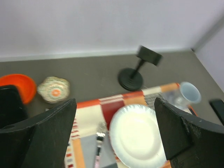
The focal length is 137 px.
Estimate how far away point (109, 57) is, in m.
0.63
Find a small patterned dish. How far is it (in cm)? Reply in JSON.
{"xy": [53, 89], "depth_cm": 45.0}
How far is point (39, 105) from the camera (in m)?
0.44
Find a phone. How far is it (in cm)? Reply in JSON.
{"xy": [10, 104], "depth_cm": 27.2}
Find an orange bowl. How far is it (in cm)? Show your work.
Location: (21, 84)
Edges: (6, 75), (34, 96)
Size in pixels = sqrt((34 - 6)**2 + (96 - 75)**2) = 35 px
Actual size ~ 10.8 cm
Depth = focal length * actual size / size in pixels = 137 * 10.8 / 35 = 42.3 cm
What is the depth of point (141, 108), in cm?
49.0
